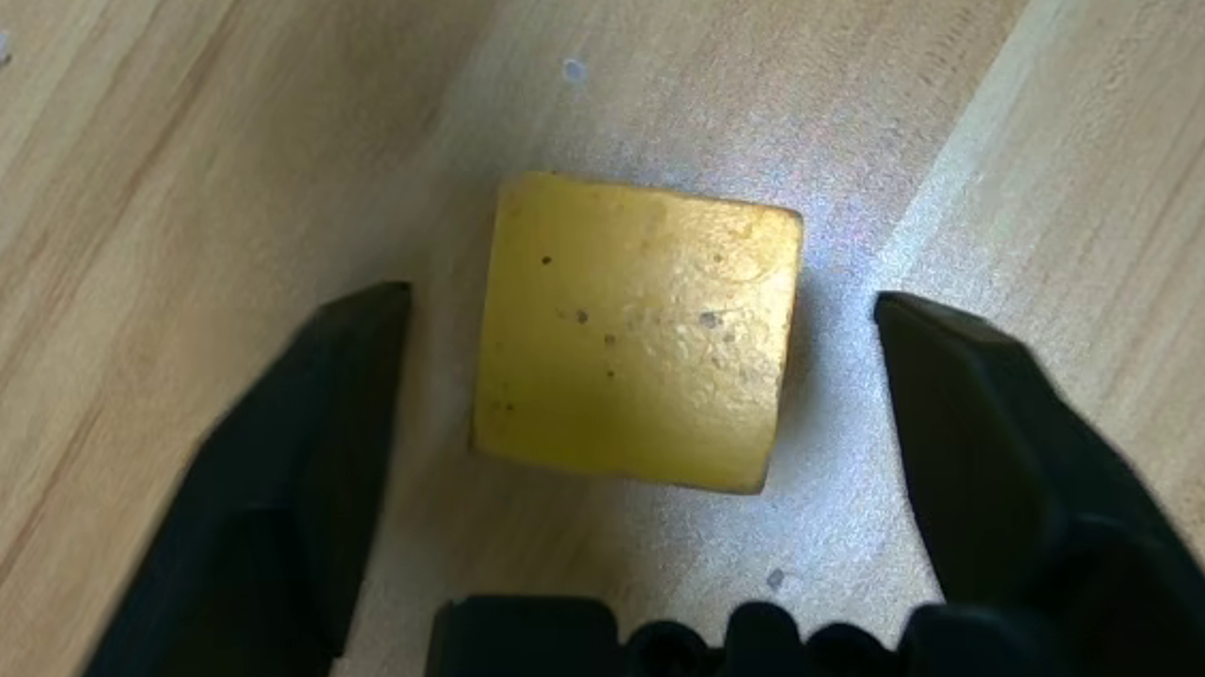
Input: Not the length, the width: how wide is the yellow block, in inches? Answer in JSON.
Output: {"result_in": 1.5}
Input: Depth to the yellow block, please. (in inches) Answer in JSON.
Output: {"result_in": 4.1}
